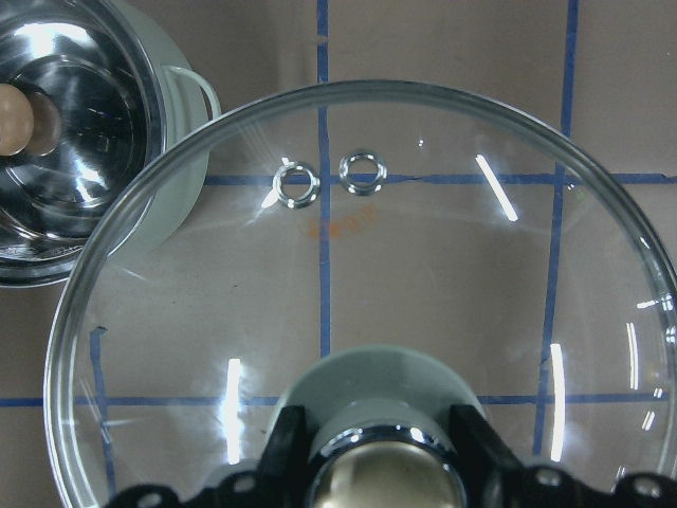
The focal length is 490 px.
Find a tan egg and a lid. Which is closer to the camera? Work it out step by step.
Tan egg: at (17, 121), depth: about 42.3 cm
Lid: at (421, 217), depth: about 47.8 cm
Depths: 42.3 < 47.8
Closer to the camera: tan egg
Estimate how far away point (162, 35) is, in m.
0.415
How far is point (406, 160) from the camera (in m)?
0.434
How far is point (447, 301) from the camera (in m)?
0.509
